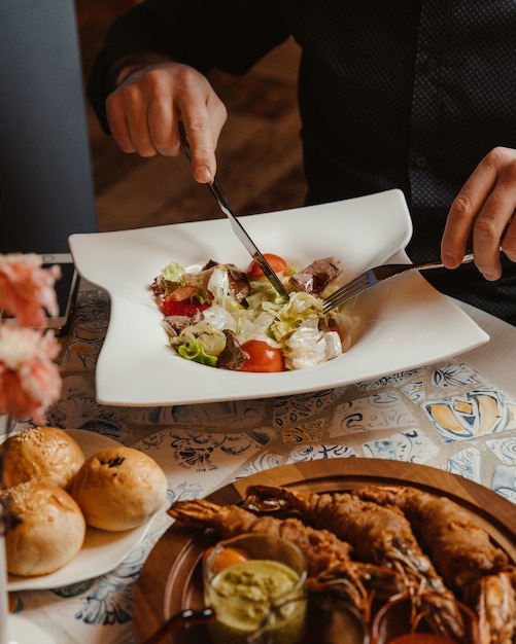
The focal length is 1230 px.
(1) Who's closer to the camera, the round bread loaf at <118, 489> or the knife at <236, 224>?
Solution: the round bread loaf
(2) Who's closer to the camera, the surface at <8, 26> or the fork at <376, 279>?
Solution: the fork at <376, 279>
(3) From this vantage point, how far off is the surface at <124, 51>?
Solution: around 123.9 centimetres
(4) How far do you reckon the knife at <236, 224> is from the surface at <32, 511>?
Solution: around 39.6 centimetres
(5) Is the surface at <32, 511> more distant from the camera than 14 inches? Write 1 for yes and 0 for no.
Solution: 1
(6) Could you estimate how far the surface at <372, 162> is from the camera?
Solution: around 124.8 centimetres
